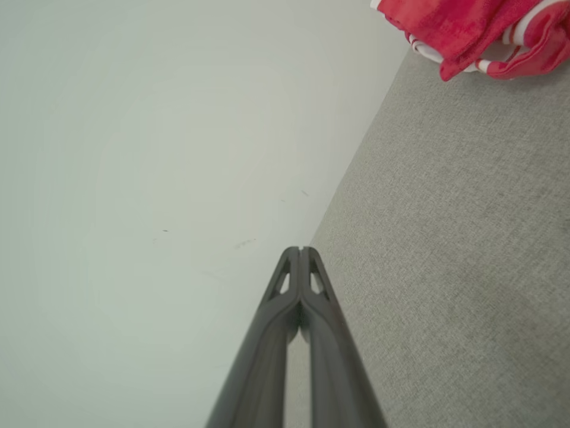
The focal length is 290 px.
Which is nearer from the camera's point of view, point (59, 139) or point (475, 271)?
point (475, 271)

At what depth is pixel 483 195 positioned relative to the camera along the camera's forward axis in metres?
0.166

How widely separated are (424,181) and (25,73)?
21.43 inches

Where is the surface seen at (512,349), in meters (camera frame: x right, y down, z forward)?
(0.103, 0.062, 0.125)

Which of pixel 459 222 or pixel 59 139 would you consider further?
pixel 59 139

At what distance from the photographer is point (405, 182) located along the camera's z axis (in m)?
0.250

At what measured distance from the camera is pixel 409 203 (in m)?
0.233

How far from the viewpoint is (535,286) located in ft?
0.406

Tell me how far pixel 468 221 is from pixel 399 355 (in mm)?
96

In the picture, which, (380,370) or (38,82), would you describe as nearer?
(380,370)

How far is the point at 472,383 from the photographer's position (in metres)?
0.137

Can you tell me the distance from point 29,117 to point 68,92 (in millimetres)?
70

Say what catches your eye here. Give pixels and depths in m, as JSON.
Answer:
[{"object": "red garment", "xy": [483, 30], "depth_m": 0.149}]

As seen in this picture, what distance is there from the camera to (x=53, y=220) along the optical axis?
0.496m

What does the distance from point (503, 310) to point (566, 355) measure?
31mm

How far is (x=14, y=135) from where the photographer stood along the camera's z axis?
0.443 meters

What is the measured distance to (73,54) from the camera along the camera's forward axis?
0.420 metres

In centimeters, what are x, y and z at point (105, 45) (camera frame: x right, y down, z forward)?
(-25.5, -24.0, 42.2)
